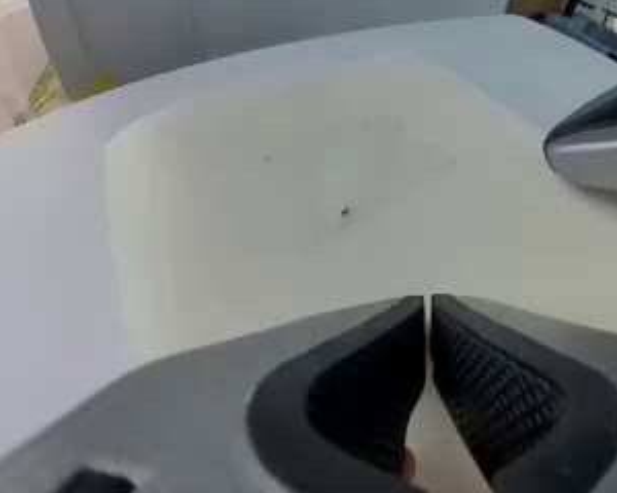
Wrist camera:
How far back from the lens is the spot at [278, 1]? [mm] approximately 705 mm
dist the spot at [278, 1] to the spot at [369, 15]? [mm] approximately 311 mm
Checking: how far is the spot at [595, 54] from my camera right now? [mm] approximately 297 mm
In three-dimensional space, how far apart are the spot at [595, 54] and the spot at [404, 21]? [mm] approximately 759 mm
